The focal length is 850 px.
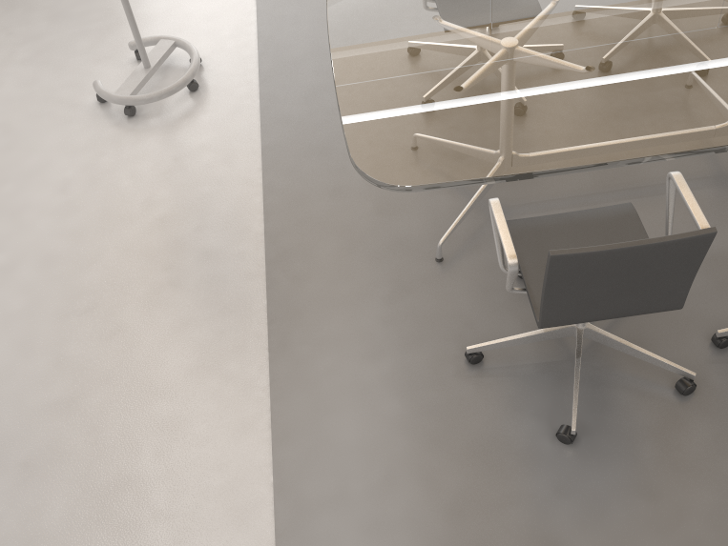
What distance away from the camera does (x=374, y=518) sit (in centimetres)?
259

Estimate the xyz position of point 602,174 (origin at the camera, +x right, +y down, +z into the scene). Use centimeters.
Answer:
(96, -40, 346)

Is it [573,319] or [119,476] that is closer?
[573,319]

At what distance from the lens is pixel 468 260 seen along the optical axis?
3233 mm

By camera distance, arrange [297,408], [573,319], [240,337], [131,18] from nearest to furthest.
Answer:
1. [573,319]
2. [297,408]
3. [240,337]
4. [131,18]

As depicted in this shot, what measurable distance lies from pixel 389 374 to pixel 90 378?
1091 millimetres

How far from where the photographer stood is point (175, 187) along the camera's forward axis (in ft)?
12.1

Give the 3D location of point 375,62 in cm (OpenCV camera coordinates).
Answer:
(4, -73, 291)

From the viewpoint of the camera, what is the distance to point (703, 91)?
2637 millimetres

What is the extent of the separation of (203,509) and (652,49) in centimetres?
208

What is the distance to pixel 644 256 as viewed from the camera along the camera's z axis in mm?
2205

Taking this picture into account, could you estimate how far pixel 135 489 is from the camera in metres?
2.74

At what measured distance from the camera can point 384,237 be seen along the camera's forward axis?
3.36m

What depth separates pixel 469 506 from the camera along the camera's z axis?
259cm

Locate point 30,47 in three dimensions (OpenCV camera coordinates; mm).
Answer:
(-1845, -1249, 4576)

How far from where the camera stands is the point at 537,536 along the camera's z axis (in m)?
2.51

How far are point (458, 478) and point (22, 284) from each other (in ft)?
6.33

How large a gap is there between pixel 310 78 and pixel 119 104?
0.93m

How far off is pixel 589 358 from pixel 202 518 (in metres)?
1.37

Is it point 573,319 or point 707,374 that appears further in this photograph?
point 707,374

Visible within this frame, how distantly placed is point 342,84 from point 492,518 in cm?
148

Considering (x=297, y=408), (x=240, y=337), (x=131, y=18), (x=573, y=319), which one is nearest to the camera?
(x=573, y=319)

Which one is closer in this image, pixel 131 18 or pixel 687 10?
pixel 687 10
